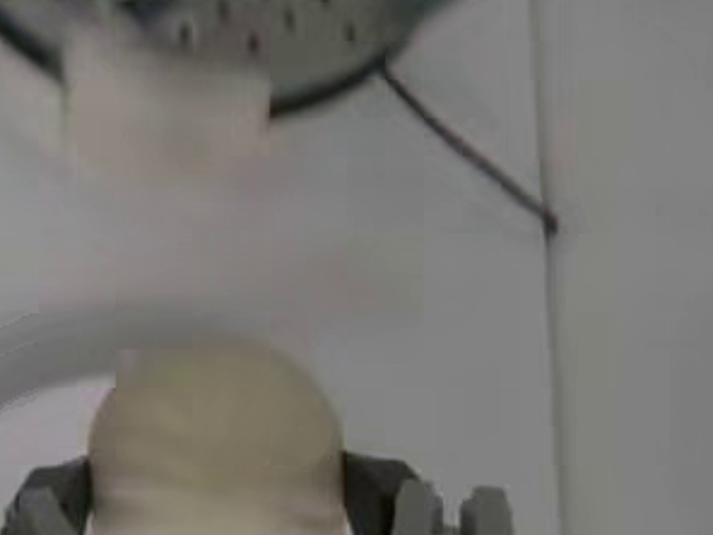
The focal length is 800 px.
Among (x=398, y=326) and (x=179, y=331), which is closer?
(x=179, y=331)

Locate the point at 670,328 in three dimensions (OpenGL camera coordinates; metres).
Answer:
(0.196, -0.040, -0.553)

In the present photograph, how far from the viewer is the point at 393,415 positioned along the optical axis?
55.9cm

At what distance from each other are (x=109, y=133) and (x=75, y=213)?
19.6 cm

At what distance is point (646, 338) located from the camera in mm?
575

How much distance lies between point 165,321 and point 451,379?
0.210m

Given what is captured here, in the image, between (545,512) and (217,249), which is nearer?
(217,249)

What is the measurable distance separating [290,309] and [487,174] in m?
0.189

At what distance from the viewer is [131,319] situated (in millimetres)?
491

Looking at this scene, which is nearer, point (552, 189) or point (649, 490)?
point (649, 490)

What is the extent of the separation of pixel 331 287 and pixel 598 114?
0.814 feet

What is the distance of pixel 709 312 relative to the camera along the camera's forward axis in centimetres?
52.6

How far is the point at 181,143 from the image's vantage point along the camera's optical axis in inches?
12.69

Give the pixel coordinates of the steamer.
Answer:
(389,15)

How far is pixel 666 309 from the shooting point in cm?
55.8

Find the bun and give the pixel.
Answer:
[215, 434]

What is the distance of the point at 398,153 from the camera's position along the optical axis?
597 mm

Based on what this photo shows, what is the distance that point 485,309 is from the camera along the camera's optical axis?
0.604 metres

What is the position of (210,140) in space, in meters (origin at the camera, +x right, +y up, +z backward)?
(-0.061, 0.052, -0.327)
